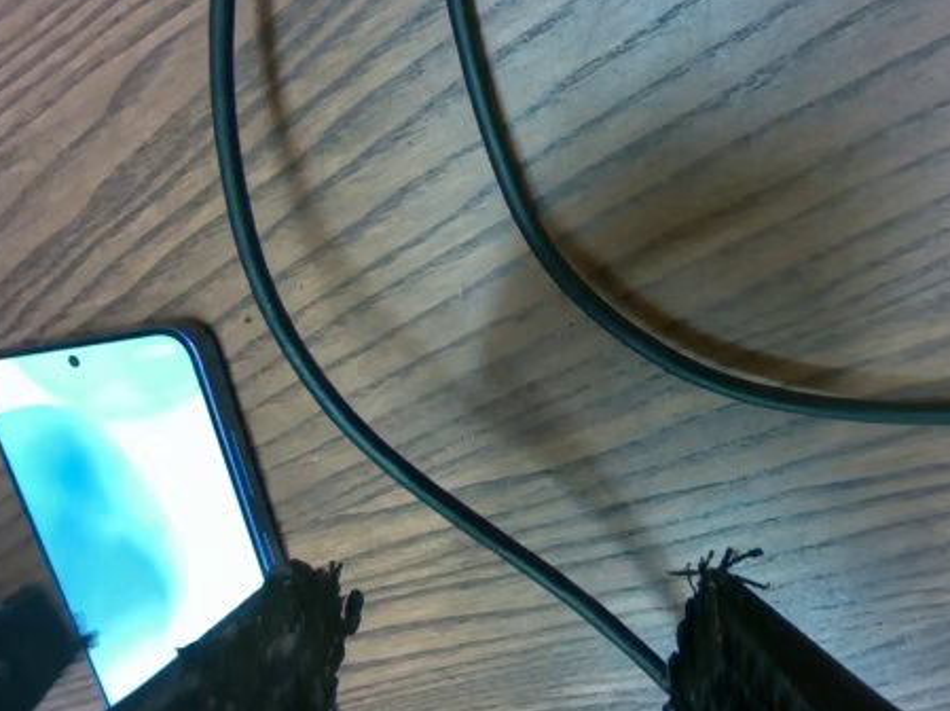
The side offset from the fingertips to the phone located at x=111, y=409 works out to 10.7 centimetres left.
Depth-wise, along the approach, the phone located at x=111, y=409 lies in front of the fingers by 8.3 centimetres.
